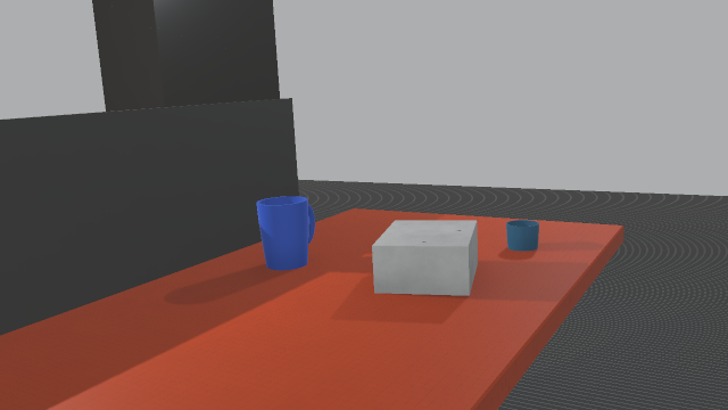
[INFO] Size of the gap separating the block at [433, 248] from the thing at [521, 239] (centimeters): 8.4
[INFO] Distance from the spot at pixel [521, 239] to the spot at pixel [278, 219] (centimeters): 36.3
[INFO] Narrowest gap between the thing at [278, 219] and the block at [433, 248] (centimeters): 12.5
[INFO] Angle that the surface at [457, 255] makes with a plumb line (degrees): 0
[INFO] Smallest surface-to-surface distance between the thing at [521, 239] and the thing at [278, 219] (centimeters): 29.5
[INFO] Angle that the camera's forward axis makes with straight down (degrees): 79
